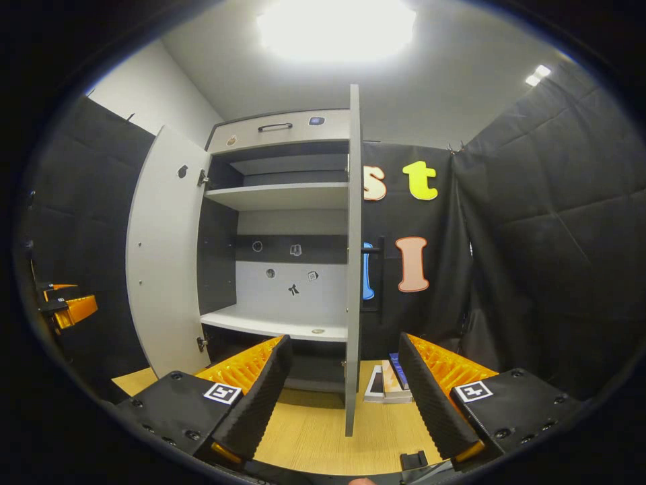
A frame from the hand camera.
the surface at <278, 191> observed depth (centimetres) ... 60.4
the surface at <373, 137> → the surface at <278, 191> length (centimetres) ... 112.4
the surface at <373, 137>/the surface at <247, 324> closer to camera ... surface at <247, 324>
